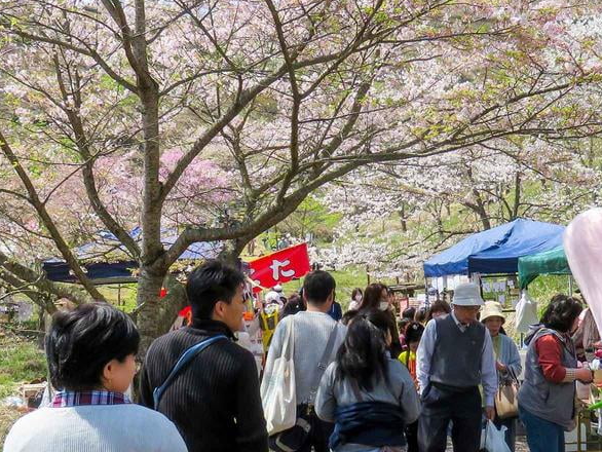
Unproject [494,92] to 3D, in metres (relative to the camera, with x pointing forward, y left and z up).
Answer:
(6.54, -1.50, 1.03)

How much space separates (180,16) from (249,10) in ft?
5.97

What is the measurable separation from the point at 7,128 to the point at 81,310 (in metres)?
5.78

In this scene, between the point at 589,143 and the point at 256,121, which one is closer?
the point at 256,121

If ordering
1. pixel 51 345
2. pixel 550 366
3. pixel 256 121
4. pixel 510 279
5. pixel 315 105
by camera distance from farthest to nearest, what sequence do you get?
1. pixel 510 279
2. pixel 256 121
3. pixel 315 105
4. pixel 550 366
5. pixel 51 345

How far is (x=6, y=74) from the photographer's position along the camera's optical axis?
26.1ft

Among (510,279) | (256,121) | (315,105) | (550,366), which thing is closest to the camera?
(550,366)

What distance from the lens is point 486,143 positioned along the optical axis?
8.04 meters

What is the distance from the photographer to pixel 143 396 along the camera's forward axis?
4142 millimetres

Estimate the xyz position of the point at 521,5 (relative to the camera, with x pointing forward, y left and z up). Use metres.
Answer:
(6.73, -1.76, 1.76)

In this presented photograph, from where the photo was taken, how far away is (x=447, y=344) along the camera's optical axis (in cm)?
621

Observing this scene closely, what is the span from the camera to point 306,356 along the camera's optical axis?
523cm

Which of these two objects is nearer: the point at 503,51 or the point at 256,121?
the point at 503,51

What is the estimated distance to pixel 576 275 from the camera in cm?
472

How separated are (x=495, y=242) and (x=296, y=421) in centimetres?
755

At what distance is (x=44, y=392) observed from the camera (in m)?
11.3

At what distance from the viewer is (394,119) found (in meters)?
8.24

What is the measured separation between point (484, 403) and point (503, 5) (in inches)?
122

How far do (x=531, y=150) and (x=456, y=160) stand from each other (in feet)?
7.44

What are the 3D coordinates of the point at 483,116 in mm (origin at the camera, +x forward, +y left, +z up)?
(6516, -1405, 841)

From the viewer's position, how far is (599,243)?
4.59 m

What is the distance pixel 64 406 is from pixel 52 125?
19.7 ft

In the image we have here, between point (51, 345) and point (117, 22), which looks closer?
point (51, 345)
